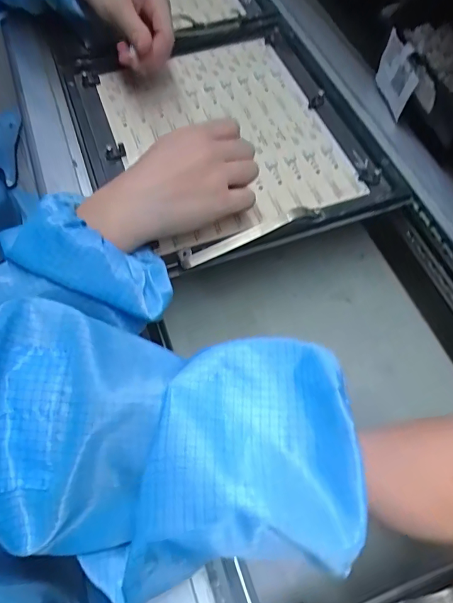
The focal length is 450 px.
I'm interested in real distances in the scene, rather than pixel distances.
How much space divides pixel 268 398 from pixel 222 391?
2.7cm

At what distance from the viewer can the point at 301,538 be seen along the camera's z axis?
212 mm

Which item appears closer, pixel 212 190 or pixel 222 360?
pixel 222 360

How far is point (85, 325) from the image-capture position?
0.275 meters

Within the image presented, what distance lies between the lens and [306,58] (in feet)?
1.617

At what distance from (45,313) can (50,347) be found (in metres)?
0.023

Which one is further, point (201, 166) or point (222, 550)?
point (201, 166)

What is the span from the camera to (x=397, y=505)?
0.742 ft

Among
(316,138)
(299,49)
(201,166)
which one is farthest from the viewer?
(299,49)

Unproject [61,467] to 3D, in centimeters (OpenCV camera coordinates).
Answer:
(-9.1, 9.2, 24.5)

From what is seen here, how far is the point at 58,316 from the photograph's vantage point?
0.277 metres

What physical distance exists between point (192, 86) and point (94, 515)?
1.446 ft

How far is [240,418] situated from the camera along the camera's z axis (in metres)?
0.243

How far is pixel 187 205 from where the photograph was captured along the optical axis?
33.9 cm

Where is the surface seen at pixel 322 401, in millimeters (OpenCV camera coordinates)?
(51, 54, 239)

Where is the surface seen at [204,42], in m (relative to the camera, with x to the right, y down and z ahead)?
(-0.027, -0.310, 0.533)

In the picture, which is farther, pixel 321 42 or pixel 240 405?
pixel 321 42

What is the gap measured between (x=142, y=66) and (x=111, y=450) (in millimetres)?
392

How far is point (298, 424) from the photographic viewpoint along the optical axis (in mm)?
242

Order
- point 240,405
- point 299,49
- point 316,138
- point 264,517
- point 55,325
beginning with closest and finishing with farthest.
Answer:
point 264,517
point 240,405
point 55,325
point 316,138
point 299,49

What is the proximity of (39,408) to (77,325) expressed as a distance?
0.175 ft

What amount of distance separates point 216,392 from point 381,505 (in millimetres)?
102

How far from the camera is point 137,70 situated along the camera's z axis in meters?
0.469
